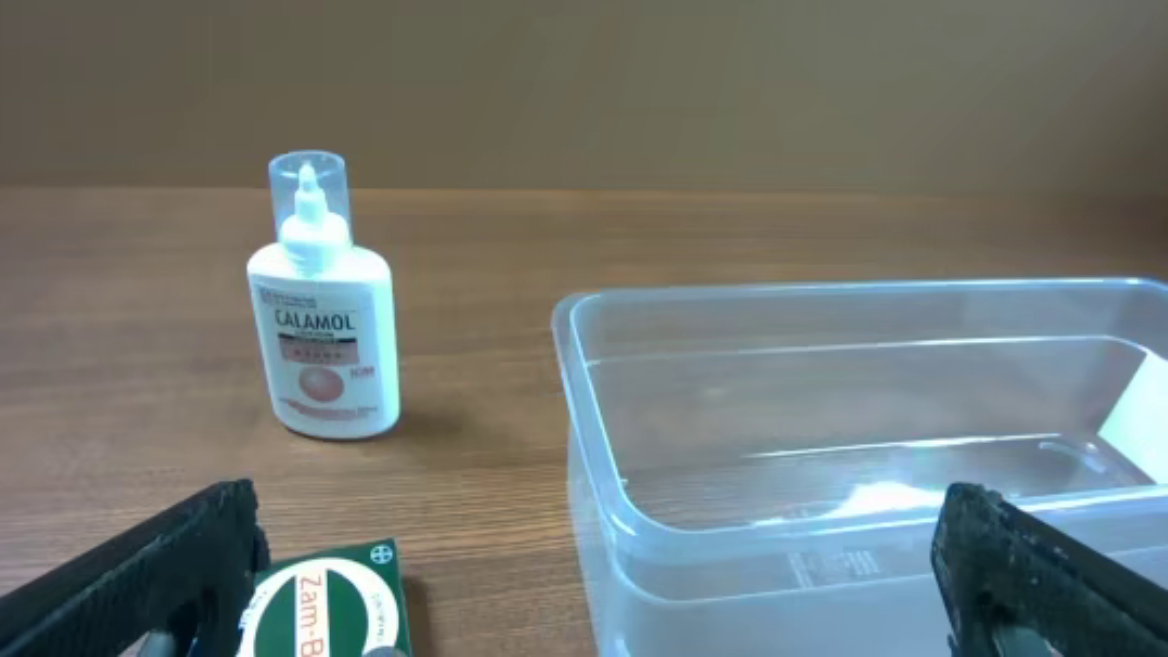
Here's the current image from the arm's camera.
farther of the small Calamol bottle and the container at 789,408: the container
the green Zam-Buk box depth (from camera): 23.6 cm
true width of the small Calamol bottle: 6.0 cm
